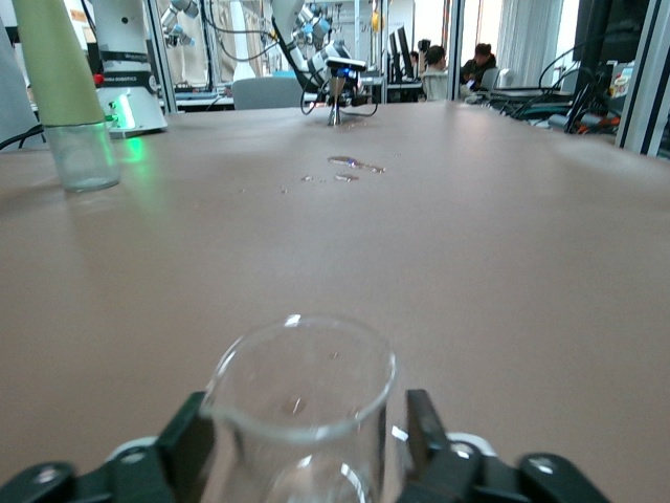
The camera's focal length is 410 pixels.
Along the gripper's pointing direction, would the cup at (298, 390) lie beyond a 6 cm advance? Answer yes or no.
no
